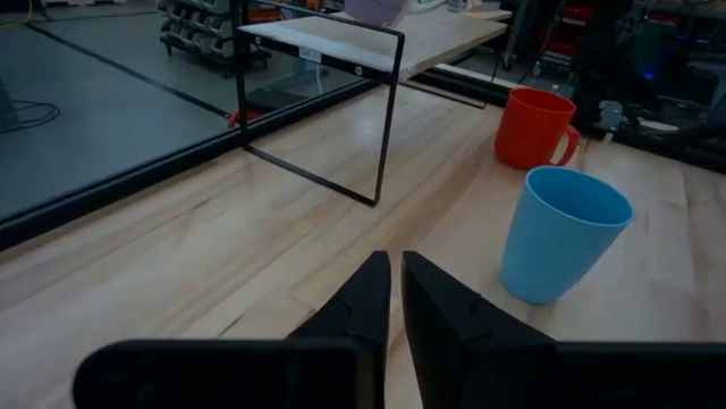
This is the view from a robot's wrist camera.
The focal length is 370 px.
Q: Forward gap along the approach axis between gripper tips and the handle @ (573, 135)? Give it in cm.
A: The along-axis distance from the fingertips to the handle @ (573, 135) works out to 35.5 cm.
Q: how far left or right do the fingers have to go to be in line with the blue cup
Give it in cm.
A: With respect to the gripper tips, the lateral displacement of the blue cup is 12.7 cm to the right.
Q: Need the left-right offset of the handle @ (573, 135) wrt the fingertips. Give it in cm.
A: Seen from the wrist camera, the handle @ (573, 135) is offset from the fingertips by 24.3 cm to the right.
Q: Estimate depth: the blue cup. Give it in cm.
A: From the lens, the blue cup is about 26.4 cm away.
